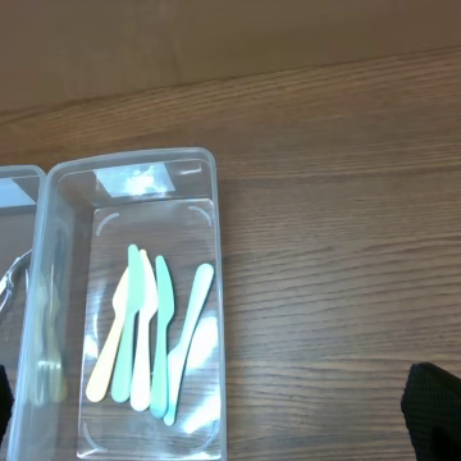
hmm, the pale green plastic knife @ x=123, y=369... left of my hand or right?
Should be left.
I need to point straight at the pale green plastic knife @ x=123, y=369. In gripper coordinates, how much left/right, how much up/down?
It's 3.4 inches to the left and 10.1 inches down.
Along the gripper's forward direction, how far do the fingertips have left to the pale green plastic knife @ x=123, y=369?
Close to 10.9 inches.
